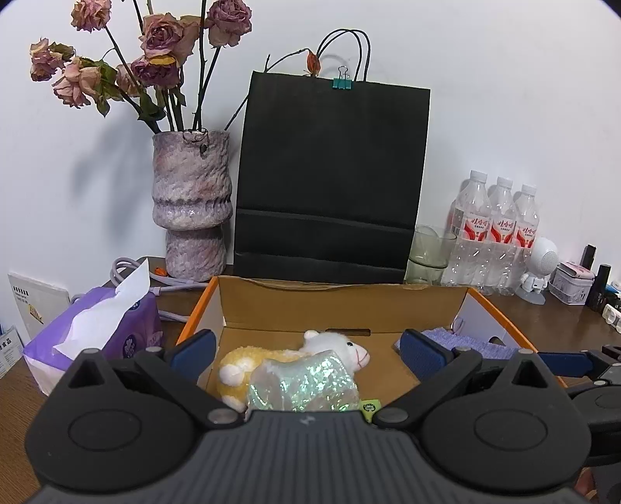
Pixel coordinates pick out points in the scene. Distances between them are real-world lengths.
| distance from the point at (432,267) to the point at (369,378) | 25.7 cm |
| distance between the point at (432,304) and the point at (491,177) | 30.9 cm |
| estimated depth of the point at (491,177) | 45.8 cm |
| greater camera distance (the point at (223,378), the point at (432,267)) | The point at (432,267) |
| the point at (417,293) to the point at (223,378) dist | 24.4 cm |
